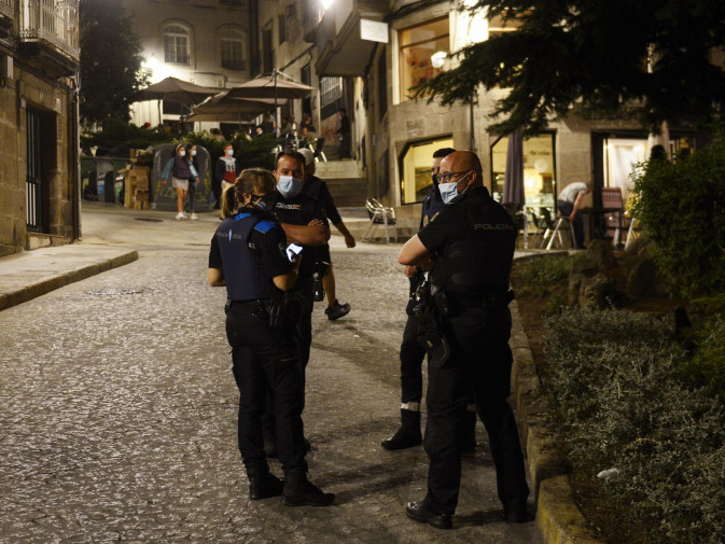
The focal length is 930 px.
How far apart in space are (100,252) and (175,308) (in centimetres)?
650

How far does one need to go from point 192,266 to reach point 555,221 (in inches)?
346

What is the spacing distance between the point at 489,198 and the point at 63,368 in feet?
14.4

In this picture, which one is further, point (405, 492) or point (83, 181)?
point (83, 181)

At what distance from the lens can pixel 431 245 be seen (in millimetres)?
4383

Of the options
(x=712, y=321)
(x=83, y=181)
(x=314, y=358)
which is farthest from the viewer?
(x=83, y=181)

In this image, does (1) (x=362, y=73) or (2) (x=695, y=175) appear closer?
(2) (x=695, y=175)

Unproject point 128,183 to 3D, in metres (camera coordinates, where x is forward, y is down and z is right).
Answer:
(29.44, -2.81, -7.43)

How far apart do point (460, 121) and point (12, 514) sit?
71.4 feet

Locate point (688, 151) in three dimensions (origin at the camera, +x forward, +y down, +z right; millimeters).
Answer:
(8779, -1143, 3092)

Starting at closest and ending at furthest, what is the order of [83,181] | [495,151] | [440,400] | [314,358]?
[440,400] → [314,358] → [495,151] → [83,181]

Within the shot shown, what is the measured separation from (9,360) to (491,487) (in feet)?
15.1

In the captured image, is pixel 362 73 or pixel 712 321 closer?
pixel 712 321

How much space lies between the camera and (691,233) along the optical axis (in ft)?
25.4

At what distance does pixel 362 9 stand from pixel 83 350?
67.3 feet

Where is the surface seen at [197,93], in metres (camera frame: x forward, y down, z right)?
(36.86, -7.12, -6.56)

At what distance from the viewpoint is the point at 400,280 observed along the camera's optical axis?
43.2ft

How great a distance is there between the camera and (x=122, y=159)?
30.9 meters

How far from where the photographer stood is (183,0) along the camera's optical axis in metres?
53.3

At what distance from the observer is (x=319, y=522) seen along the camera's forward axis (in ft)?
14.4

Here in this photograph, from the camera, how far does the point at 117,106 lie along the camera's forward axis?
4232 cm

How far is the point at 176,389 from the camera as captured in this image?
685 cm

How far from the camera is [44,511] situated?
443 centimetres
